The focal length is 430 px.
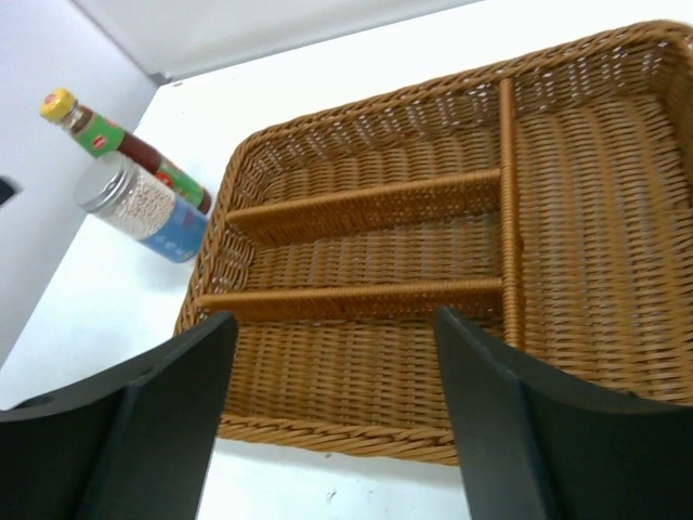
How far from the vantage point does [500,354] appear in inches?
3.85

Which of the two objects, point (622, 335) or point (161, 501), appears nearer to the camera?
point (161, 501)

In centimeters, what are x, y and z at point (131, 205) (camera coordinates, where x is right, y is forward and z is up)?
(-18.9, 36.9, 5.1)

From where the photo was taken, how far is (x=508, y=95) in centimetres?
31.4

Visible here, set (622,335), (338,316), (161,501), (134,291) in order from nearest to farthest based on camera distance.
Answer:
(161,501) < (622,335) < (338,316) < (134,291)

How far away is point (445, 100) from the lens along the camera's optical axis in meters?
0.36

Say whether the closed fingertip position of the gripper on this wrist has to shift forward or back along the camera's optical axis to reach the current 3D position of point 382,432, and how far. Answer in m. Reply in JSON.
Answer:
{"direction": "forward", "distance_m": 0.096}

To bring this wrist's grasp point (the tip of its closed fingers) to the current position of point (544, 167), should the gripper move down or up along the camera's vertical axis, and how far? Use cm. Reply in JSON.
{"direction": "up", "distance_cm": 9.6}

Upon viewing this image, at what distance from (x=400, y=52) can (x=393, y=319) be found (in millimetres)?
332

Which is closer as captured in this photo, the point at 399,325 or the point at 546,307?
the point at 546,307

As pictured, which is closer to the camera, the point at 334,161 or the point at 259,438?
the point at 259,438

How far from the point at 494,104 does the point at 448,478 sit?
28.8 centimetres

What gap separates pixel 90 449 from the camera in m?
0.07

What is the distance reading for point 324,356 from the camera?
0.35m

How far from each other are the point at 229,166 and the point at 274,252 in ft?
0.33

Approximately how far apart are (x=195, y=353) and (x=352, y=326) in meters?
0.24

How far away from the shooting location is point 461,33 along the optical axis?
462mm

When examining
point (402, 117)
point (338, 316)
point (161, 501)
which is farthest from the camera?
point (402, 117)

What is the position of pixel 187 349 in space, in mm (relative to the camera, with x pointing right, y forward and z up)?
(-40, 106, -21)

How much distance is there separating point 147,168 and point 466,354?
439 millimetres

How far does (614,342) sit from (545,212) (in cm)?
10.5

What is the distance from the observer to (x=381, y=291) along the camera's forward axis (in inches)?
11.37

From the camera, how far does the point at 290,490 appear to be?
1.046 feet

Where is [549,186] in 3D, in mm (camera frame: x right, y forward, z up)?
(155, 326, 59)

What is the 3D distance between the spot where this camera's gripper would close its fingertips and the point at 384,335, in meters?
0.19

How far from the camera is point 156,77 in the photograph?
81.3 cm

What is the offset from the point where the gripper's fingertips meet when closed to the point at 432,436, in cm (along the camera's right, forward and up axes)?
(5.1, 8.4, -7.5)
